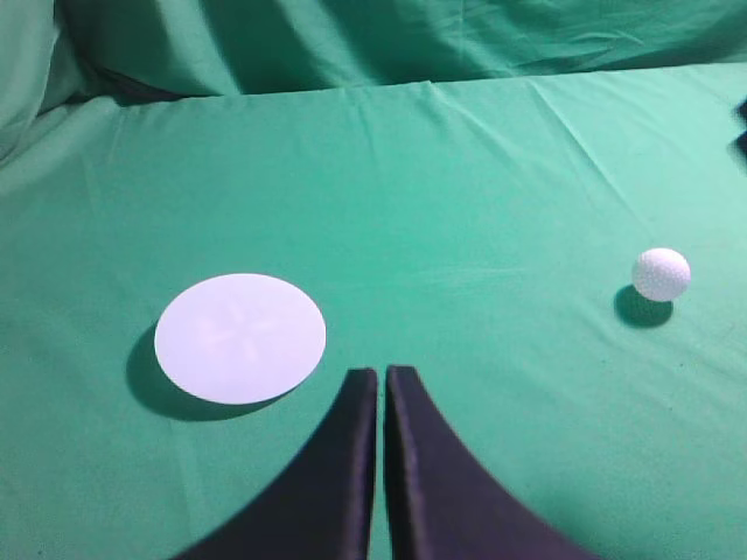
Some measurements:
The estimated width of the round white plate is 12 cm.
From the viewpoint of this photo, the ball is 42 cm away.
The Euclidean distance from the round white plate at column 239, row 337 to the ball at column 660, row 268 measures 31 cm.
